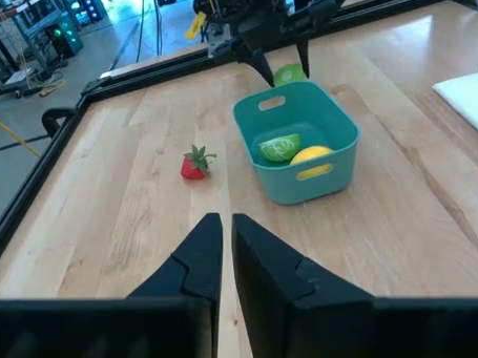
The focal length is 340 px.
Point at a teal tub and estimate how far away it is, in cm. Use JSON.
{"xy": [279, 185], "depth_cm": 31.9}
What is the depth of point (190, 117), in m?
0.556
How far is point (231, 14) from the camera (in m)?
0.465
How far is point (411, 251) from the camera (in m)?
0.266
